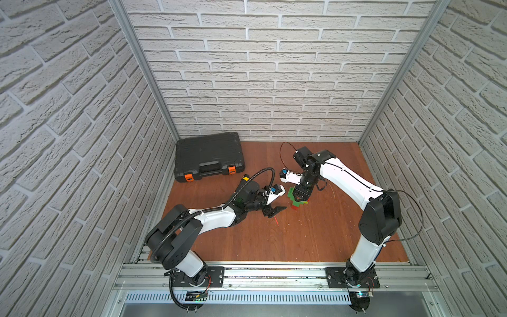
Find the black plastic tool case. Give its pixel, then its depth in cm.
(198, 158), 104.6 cm
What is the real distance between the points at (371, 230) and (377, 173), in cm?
74.2
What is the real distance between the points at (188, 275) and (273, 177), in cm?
42.2
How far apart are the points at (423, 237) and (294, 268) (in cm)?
55.3
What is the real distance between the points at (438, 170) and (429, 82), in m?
0.35
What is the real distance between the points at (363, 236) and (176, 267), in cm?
50.0
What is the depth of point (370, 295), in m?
0.71
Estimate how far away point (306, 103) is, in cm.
106.6
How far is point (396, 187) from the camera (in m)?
0.95
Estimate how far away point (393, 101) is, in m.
0.98
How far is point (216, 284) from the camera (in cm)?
73.9
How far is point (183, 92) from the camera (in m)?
1.01
